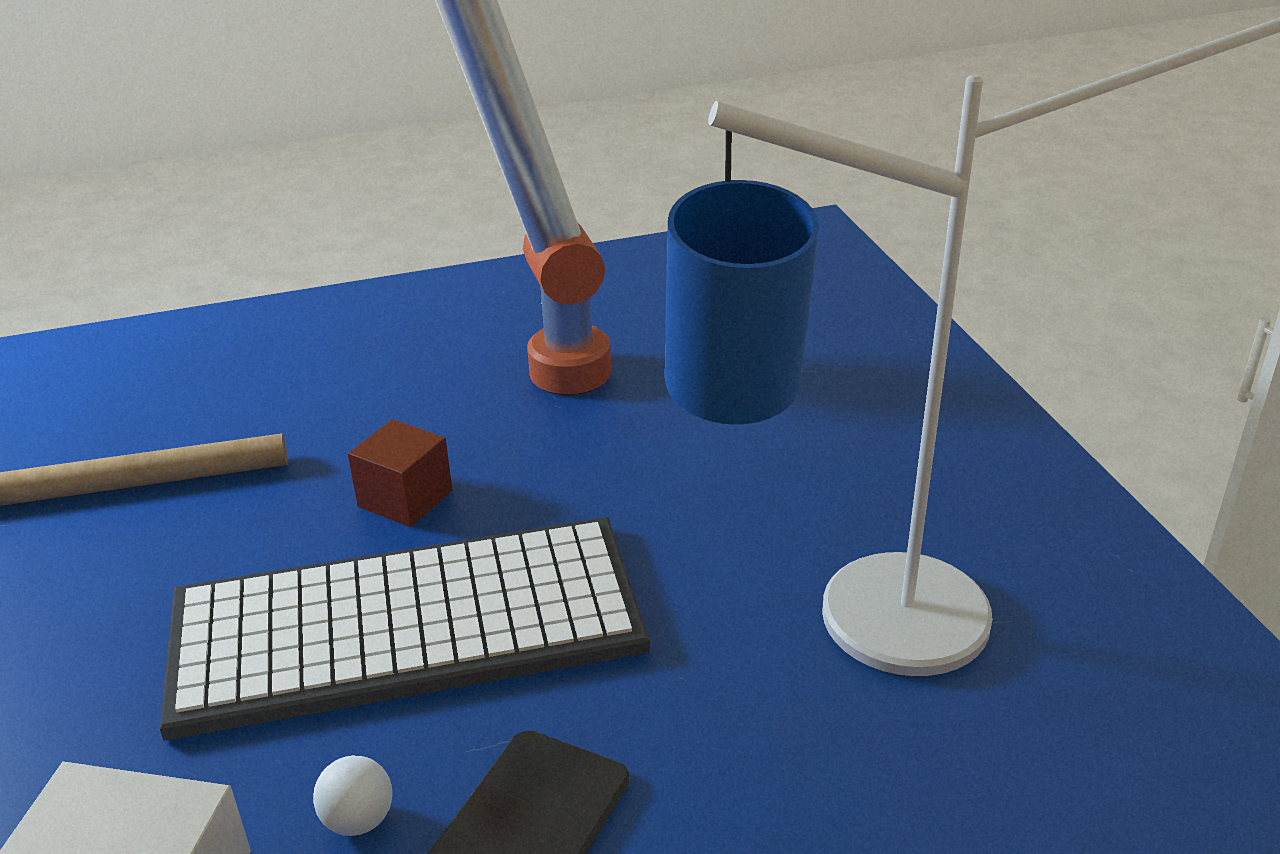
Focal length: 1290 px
Width-wise, the ball comes in at 42 mm.
Lengthwise, the mug comes in at around 125 mm.
The z-distance from the camera to the keyboard is 832 mm.
The mug measures 71 mm across.
Looking at the ball and the cube @ (400, 472), the one further back is the cube.
The estimate for the length of the keyboard is 299 mm.
The cube @ (400, 472) measures 83 mm across.
